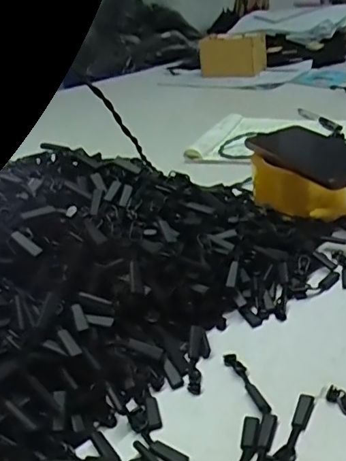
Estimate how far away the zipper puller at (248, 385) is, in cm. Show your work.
Endpoints: (227, 354), (270, 412)
True size ≈ 4.8 cm
Size in pixels = √((270 - 227)² + (412 - 354)²) = 72 px
Focal length ≈ 520 px
Distance from the camera = focal length × true size / size in pixels = 520 × 4.8 / 72 = 34.7 cm
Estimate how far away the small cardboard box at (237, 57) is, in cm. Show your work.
Endpoints: (199, 57), (266, 54)
True size ≈ 15.4 cm
Size in pixels = √((266 - 199)² + (57 - 54)²) = 67 px
Distance from the camera = focal length × true size / size in pixels = 520 × 15.4 / 67 = 119.5 cm
